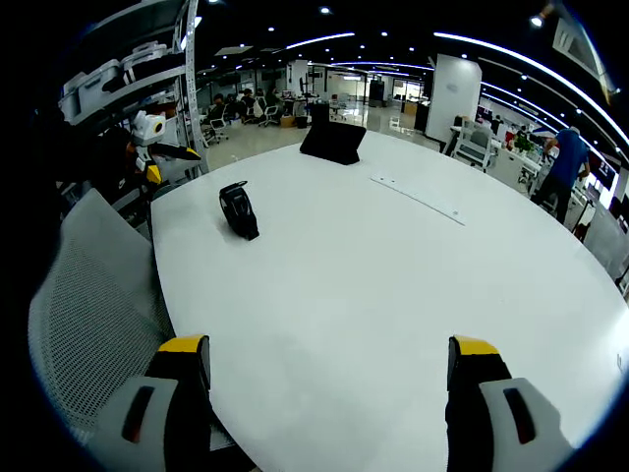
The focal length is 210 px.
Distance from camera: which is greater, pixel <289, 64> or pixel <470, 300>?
Pixel <289, 64>.
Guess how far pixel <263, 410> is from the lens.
17.0 centimeters.
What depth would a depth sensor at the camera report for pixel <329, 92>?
488.8 centimeters.
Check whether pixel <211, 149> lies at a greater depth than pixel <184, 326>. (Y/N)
Y.
